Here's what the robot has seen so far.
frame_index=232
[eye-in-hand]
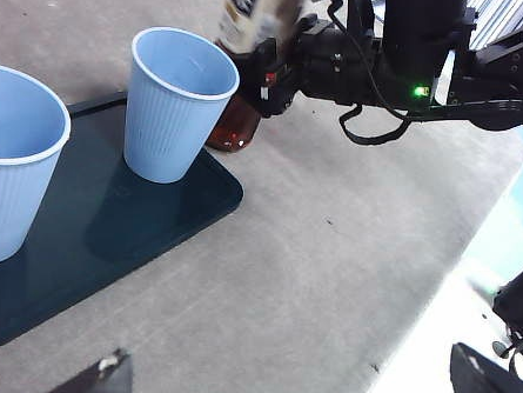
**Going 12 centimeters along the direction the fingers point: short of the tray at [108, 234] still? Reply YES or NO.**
YES.

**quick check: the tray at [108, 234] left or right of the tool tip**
Left.

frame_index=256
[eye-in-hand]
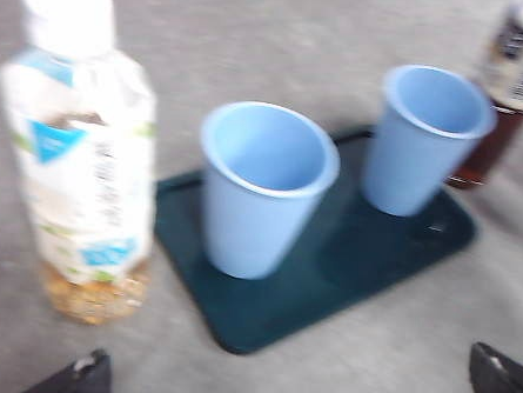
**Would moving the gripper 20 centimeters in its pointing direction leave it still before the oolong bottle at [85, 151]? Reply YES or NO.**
NO.

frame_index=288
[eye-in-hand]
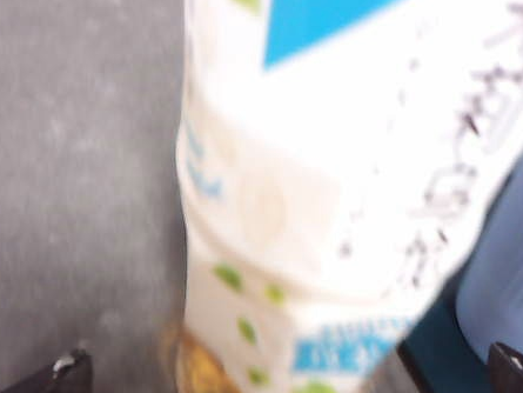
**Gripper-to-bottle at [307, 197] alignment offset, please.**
0.1 centimeters to the right, 4.8 centimeters up.

